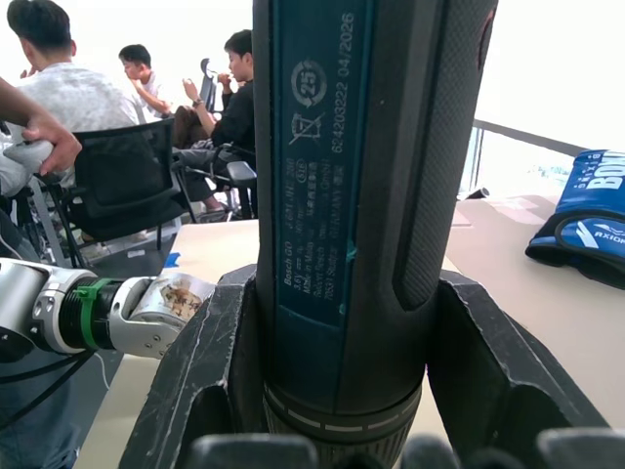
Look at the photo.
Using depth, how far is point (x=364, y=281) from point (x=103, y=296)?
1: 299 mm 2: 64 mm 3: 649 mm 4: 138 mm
1: 299 mm

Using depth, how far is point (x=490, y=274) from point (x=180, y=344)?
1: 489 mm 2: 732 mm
1: 489 mm

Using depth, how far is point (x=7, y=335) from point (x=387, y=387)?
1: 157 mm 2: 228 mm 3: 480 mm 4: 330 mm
4: 330 mm

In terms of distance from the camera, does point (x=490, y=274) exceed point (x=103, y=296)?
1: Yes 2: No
1: Yes

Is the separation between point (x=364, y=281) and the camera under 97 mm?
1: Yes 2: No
1: Yes

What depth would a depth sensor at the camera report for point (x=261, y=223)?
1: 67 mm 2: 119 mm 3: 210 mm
1: 67 mm

